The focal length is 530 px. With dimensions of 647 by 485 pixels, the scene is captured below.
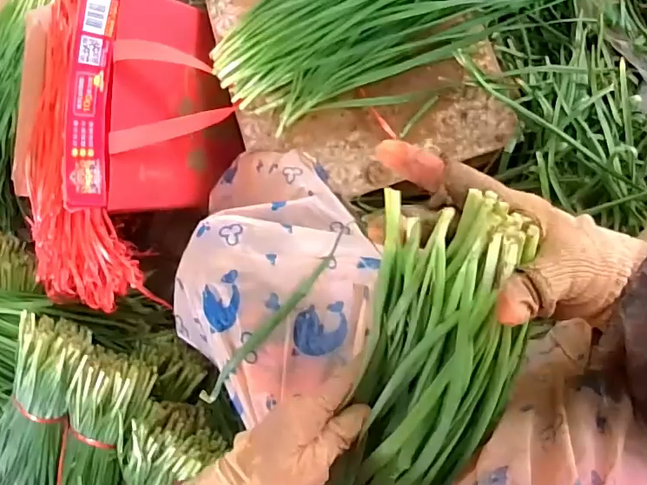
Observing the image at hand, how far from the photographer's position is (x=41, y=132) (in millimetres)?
596

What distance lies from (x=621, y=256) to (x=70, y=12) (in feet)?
2.15

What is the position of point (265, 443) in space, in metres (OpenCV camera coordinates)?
(-0.036, 0.125, 0.314)

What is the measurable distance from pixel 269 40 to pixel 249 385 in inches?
14.11

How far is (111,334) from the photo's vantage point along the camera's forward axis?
2.235ft

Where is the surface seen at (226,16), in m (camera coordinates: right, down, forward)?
(-0.126, -0.295, 0.645)

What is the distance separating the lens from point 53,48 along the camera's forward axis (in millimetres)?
585

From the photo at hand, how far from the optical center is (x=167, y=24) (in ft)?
2.07

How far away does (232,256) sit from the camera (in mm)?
479

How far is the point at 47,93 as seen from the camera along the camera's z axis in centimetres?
58.9

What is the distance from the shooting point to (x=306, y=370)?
445 mm

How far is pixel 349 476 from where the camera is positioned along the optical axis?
359 mm

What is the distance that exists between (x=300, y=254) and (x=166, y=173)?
278 mm

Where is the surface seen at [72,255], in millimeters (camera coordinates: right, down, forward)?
(-302, 16, 594)

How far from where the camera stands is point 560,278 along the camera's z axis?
252 mm

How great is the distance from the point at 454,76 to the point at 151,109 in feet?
1.20

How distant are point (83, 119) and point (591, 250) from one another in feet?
1.76

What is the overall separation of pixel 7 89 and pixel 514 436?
0.90 metres
